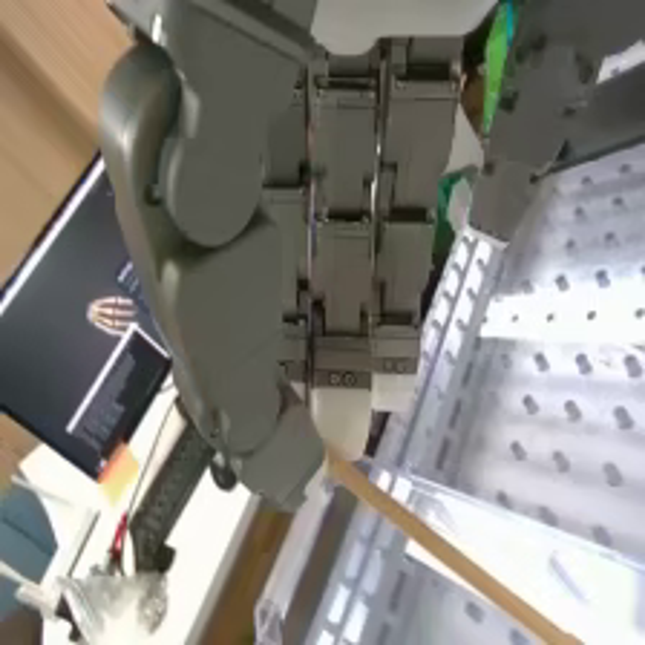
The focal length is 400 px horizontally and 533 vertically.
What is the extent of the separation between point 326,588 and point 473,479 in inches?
4.69

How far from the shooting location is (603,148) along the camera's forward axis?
297mm

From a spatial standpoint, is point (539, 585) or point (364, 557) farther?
point (364, 557)

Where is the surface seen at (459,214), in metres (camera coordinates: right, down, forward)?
(0.382, -0.231, 1.135)

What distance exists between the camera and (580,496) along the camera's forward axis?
0.661 ft

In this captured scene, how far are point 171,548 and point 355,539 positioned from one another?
1.496 feet

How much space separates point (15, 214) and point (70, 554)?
1.737 m

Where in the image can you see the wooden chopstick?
(447,551)

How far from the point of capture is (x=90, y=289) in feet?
2.657

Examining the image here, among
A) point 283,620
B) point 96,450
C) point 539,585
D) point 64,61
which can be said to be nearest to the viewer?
point 539,585

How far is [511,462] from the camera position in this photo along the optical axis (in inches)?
9.48

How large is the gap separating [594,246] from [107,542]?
99.6 cm

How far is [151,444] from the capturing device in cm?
96.5

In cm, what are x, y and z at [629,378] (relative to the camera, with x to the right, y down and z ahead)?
(16.1, 2.3, 20.8)

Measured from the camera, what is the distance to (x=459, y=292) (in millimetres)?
352

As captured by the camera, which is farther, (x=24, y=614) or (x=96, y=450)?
(x=24, y=614)

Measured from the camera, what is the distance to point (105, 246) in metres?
0.822

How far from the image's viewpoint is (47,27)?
77.99 inches
